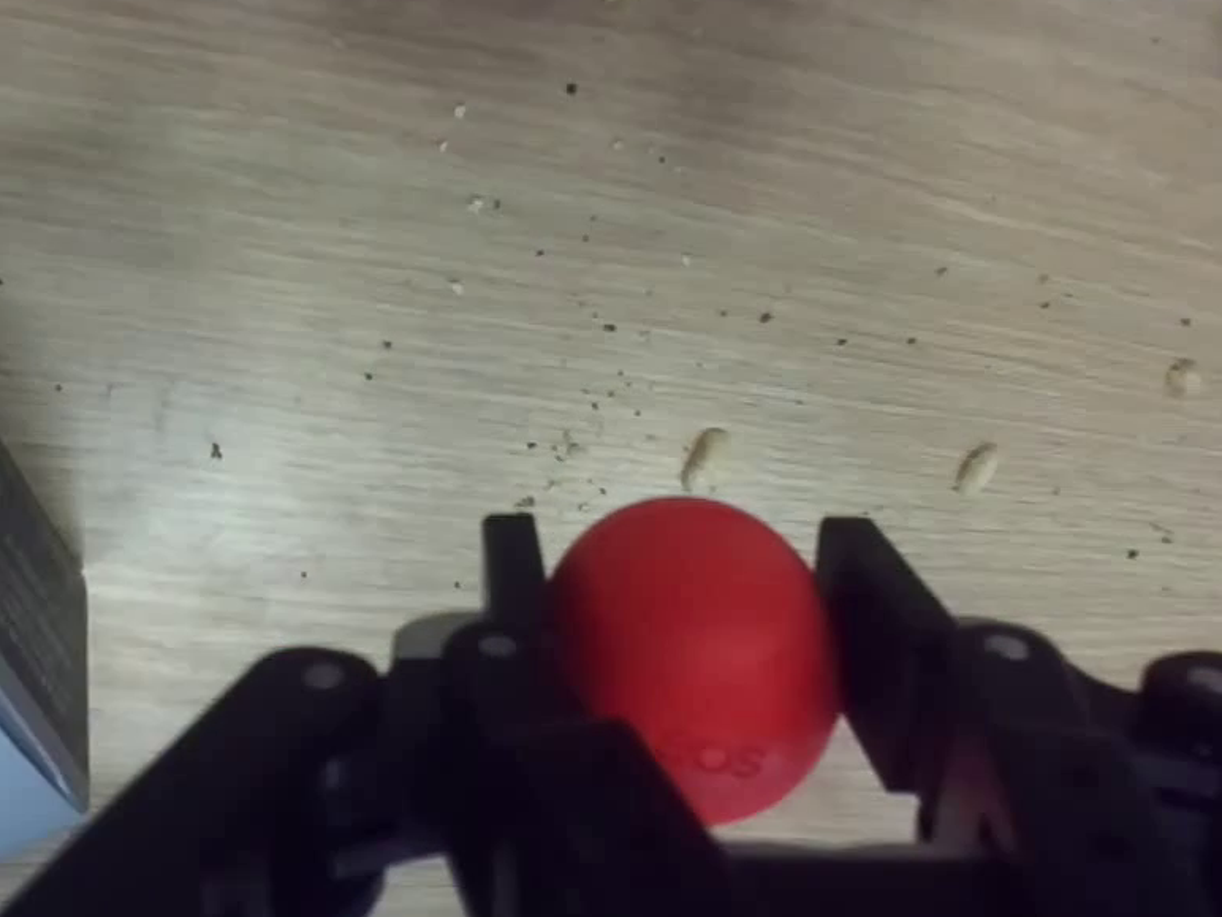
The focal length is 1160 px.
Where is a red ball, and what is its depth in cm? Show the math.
Position in the image: (692, 629)
Edge pixels: (589, 530), (818, 753)
Size in pixels = √((818 − 589)² + (753 − 530)²) = 320 px
Physical size ≈ 4.1 cm
Distance from the camera = focal length × physical size ÷ size in pixels = 1160 × 4.1 ÷ 320 = 14.9 cm
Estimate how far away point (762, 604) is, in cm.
14.6
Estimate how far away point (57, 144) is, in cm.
22.9
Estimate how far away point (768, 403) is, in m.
0.309
